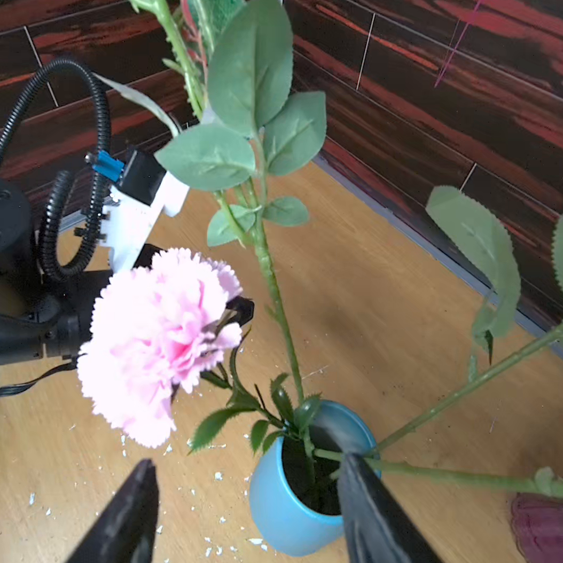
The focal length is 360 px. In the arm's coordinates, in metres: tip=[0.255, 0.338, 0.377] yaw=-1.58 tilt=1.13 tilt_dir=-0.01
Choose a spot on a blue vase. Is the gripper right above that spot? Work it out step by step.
Blue vase: at (300, 525)
Going straight down, the gripper lands at: (237, 547)
Error right in the picture ≈ 0.044 m
Error up in the picture ≈ 0.005 m
Picture right, in the arm's axes = (cos(yaw), sin(yaw)) = (cos(-1.58), sin(-1.58)) = (-0.009, -1.000)
Picture up, in the arm's axes = (-sin(yaw), cos(yaw)) = (1.000, -0.009)
Move = error right × picture right + error up × picture up = 0.044 × (-0.009, -1.000) + 0.005 × (1.000, -0.009) = (0.005, -0.044) m
Target = tip + move = (0.255, 0.338) + (0.005, -0.044) = (0.260, 0.294) m
Distance to move = √(0.005² + (-0.044)²) = 0.044 m
Lined up (within 0.02 m)? 0.044 ≥ 0.02, so no
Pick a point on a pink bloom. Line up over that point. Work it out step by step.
Pink bloom: at (157, 341)
Going straight down, the gripper lands at: (237, 547)
Error right in the picture ≈ -0.031 m
Error up in the picture ≈ 0.044 m
Picture right, in the arm's axes = (cos(yaw), sin(yaw)) = (cos(-1.58), sin(-1.58)) = (-0.009, -1.000)
Picture up, in the arm's axes = (-sin(yaw), cos(yaw)) = (1.000, -0.009)
Move = error right × picture right + error up × picture up = -0.031 × (-0.009, -1.000) + 0.044 × (1.000, -0.009) = (0.044, 0.031) m
Target = tip + move = (0.255, 0.338) + (0.044, 0.031) = (0.299, 0.369) m
Distance to move = √(0.044² + 0.031²) = 0.054 m
Lined up before the move (within 0.02 m)? 0.054 ≥ 0.02, so no
